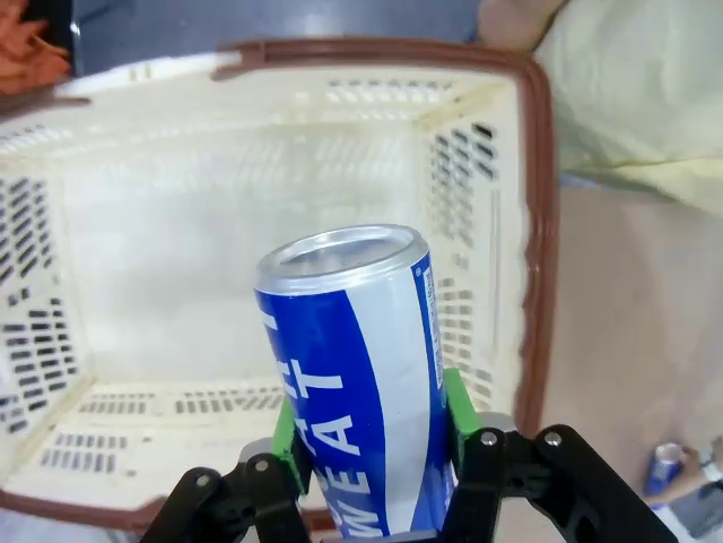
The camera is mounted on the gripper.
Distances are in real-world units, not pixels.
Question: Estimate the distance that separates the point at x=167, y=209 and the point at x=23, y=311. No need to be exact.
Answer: About 16 cm, straight-line.

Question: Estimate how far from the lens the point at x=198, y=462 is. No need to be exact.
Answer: About 26 cm.

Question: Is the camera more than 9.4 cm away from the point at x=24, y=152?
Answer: yes

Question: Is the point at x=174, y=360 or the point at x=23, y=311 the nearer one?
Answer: the point at x=23, y=311

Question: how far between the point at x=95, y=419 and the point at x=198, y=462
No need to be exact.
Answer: approx 12 cm

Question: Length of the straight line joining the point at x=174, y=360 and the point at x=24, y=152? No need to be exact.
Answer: My estimate is 23 cm.

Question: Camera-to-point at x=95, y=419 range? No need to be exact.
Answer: Maybe 29 cm.

